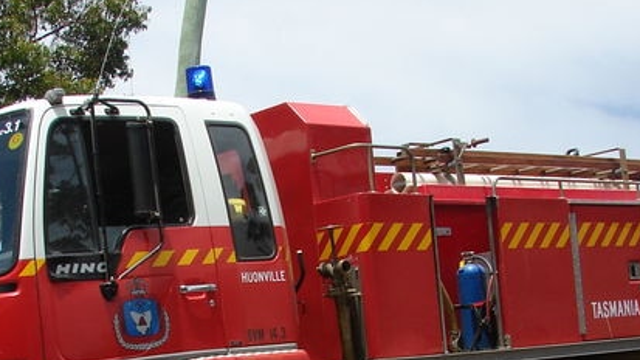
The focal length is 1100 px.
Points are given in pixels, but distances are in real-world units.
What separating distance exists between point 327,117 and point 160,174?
4.76 feet

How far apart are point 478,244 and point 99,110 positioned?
116 inches

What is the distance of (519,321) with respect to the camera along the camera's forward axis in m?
7.28

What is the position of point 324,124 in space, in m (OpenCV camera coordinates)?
(0.03, -0.34, 6.77)

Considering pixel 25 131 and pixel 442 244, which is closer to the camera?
pixel 25 131

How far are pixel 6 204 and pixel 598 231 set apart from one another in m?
4.44

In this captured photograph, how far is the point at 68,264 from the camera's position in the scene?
17.3 feet

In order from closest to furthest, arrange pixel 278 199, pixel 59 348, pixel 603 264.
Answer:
1. pixel 59 348
2. pixel 278 199
3. pixel 603 264

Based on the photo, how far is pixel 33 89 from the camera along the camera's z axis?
14.1m

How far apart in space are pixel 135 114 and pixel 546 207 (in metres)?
3.23

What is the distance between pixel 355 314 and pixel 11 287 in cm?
210

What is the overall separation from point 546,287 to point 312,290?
73.2 inches

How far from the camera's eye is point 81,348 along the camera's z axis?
5.21m

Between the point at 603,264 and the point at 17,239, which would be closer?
the point at 17,239

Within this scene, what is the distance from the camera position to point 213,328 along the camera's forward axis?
18.9 ft

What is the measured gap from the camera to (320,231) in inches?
260

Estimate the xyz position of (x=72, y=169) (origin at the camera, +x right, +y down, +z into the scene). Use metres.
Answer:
(-1.24, -0.05, 5.43)

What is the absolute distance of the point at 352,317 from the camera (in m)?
6.35

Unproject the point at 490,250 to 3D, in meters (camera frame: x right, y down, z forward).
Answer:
(1.12, 0.47, 7.33)

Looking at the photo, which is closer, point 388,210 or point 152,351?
point 152,351

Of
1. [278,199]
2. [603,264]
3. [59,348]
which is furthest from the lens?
[603,264]

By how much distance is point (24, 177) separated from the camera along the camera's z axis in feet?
17.4

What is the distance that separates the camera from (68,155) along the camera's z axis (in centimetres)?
544
